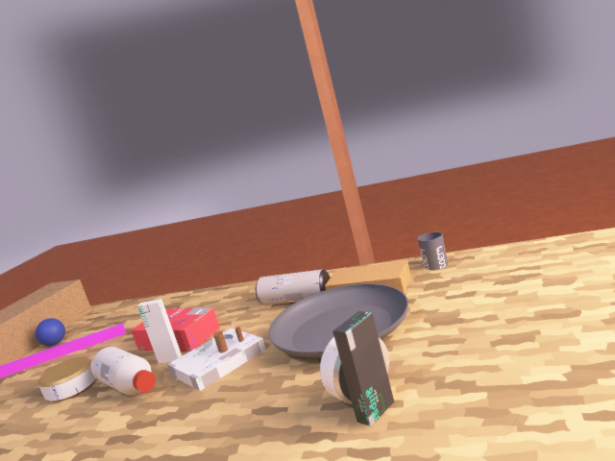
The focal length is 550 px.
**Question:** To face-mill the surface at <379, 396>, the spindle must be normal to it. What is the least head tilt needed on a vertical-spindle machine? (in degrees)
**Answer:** 90

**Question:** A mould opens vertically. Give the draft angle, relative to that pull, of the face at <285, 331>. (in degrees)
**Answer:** 63

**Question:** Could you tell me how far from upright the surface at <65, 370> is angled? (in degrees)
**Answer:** 90

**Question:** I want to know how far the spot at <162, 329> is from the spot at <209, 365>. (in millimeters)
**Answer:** 123

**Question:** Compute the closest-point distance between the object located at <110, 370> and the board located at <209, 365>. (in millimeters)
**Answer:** 25

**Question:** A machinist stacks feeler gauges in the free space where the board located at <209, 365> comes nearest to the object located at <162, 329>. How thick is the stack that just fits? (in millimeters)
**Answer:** 33

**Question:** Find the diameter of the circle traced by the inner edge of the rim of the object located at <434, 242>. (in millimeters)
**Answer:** 42

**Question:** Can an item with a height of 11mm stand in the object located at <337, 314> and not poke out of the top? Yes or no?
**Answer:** Yes.

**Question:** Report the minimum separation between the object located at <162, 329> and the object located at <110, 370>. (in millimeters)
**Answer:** 35

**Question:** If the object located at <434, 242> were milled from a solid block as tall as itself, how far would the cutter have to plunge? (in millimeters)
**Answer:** 51

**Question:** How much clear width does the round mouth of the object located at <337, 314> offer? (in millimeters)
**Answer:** 215

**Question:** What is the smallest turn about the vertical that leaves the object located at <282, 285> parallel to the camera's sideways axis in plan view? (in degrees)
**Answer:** 19

